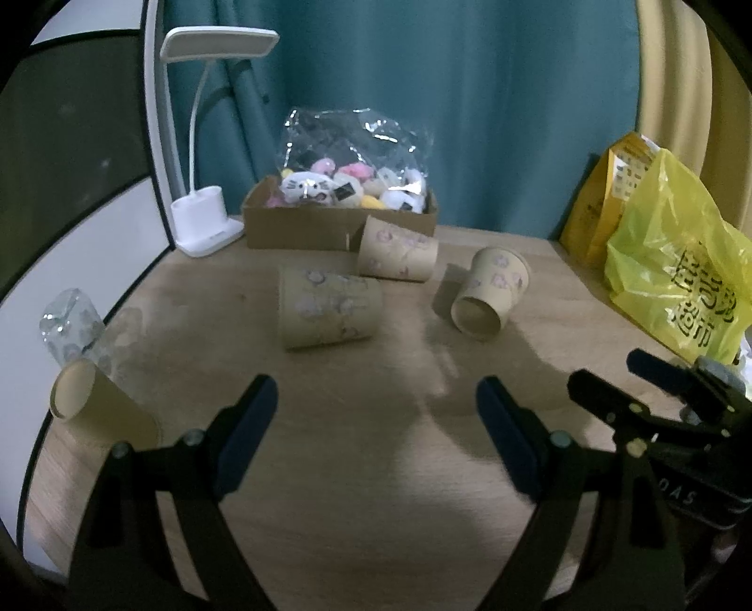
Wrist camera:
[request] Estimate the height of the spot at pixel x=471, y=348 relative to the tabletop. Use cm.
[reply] Approx. 0.0 cm.
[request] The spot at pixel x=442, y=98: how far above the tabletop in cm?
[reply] Approx. 21.1 cm.
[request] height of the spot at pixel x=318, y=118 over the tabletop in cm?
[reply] Approx. 16.9 cm.
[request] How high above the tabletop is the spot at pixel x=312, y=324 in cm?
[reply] Approx. 4.0 cm.
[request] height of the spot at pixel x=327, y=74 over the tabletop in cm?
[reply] Approx. 23.7 cm.
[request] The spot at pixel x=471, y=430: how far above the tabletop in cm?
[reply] Approx. 0.0 cm.
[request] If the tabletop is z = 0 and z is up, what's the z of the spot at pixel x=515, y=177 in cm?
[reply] Approx. 10.4 cm.
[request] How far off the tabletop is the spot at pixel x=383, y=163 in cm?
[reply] Approx. 10.7 cm.
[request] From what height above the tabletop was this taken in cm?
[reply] Approx. 19.7 cm.
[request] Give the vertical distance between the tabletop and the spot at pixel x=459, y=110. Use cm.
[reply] Approx. 19.6 cm.
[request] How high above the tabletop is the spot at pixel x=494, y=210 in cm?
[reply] Approx. 3.6 cm.
